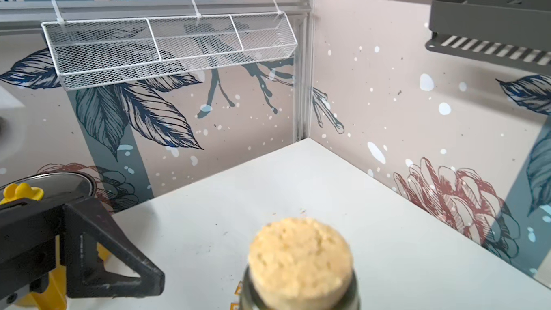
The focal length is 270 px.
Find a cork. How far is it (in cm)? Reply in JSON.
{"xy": [300, 267], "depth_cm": 5.9}
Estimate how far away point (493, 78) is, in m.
0.47
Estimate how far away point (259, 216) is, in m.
0.57
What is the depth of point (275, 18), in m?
0.64
